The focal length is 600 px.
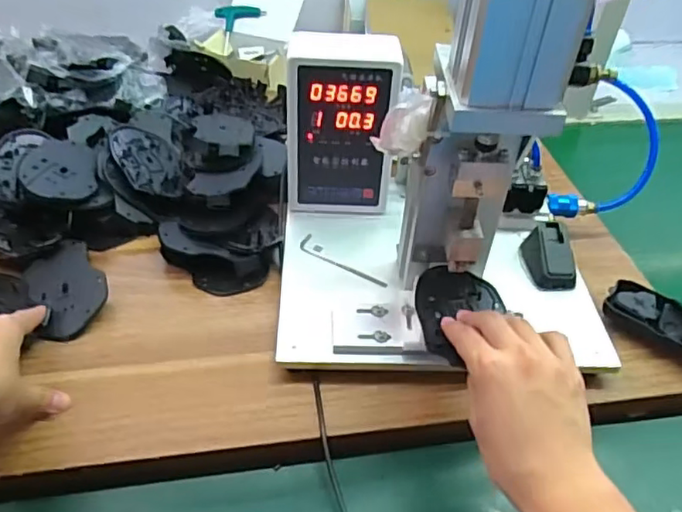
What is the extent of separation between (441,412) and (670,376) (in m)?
0.222

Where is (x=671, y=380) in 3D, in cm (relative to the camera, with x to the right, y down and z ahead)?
(29.9, 11.2, 54.1)

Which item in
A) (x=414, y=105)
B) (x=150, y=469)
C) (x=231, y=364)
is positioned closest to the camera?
(x=414, y=105)

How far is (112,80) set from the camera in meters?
0.785

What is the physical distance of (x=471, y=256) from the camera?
48.3 cm

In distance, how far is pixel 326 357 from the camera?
0.514 meters

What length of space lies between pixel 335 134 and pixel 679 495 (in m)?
0.440

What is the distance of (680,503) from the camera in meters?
0.489

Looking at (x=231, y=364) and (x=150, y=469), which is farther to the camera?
(x=231, y=364)

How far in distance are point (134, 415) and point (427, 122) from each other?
1.076 feet

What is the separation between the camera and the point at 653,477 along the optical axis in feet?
1.661

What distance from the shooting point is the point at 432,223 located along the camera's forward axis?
0.494 metres

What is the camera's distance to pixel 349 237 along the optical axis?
2.079 ft

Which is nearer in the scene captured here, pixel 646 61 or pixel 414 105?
pixel 414 105

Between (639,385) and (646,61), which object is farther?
(646,61)

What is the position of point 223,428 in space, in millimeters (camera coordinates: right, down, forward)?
(-97, 142, 493)

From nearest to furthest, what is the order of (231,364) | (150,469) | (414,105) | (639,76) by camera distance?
1. (414,105)
2. (150,469)
3. (231,364)
4. (639,76)

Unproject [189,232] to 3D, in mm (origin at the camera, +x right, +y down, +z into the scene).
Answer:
(-157, -24, 622)

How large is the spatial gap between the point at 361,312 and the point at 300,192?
165 mm

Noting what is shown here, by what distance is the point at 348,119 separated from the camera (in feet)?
1.928

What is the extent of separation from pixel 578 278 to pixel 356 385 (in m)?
0.254

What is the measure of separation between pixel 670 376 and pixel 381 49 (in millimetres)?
403

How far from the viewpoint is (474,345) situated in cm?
42.1
